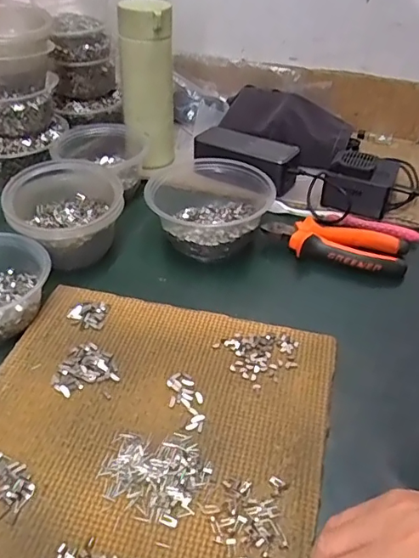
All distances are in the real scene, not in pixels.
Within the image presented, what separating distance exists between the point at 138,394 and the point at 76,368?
0.192 feet

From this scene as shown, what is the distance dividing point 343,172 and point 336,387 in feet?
0.889

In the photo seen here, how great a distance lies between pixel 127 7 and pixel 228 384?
1.423ft

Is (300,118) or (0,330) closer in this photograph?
(0,330)

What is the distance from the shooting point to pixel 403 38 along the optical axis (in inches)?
26.80

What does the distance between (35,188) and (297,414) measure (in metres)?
0.363

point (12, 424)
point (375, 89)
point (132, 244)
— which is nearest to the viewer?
point (12, 424)

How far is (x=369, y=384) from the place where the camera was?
0.424 metres

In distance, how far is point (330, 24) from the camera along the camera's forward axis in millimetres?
729

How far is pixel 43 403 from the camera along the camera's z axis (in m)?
0.397

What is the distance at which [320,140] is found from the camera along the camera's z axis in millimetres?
651

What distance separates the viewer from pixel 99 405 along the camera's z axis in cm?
39.6

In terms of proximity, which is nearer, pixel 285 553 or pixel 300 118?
pixel 285 553

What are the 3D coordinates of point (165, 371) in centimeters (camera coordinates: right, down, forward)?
(-3.6, 7.6, 42.0)

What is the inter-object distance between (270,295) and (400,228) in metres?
0.168

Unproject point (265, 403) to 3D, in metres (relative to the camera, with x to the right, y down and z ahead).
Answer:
(0.044, 0.097, 0.396)

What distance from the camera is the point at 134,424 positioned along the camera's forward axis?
1.258 feet

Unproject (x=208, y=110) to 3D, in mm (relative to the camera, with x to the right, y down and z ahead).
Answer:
(-1, -252, 759)

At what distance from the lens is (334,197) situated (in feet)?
1.935

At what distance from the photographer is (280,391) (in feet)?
1.330

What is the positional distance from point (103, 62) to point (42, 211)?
246 mm

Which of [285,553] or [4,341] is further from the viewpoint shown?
[4,341]

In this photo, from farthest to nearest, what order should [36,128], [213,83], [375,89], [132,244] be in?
[213,83]
[375,89]
[36,128]
[132,244]
